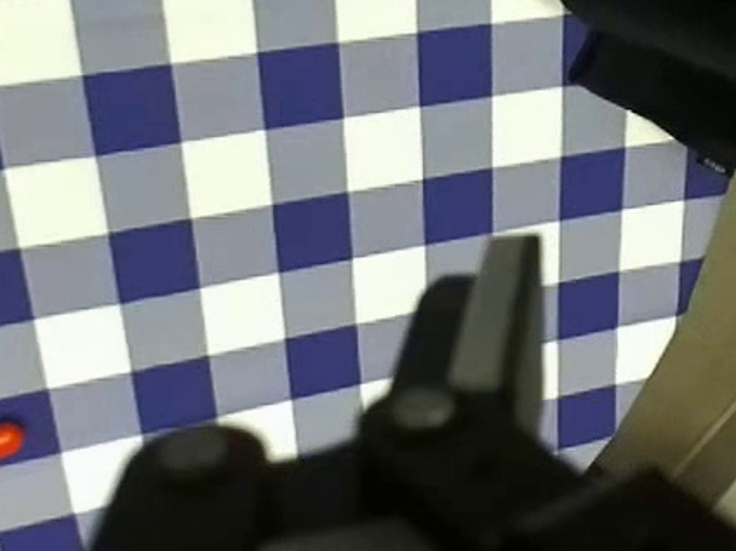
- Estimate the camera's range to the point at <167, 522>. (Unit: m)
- Depth: 0.108 metres.
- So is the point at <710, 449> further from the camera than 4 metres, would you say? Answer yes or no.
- No.
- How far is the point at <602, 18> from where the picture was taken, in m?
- Depth: 0.614 metres.
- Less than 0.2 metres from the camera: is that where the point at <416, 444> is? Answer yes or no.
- Yes.
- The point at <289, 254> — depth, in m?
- Around 0.751 metres.
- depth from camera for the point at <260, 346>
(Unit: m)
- Looks like 0.780 metres.
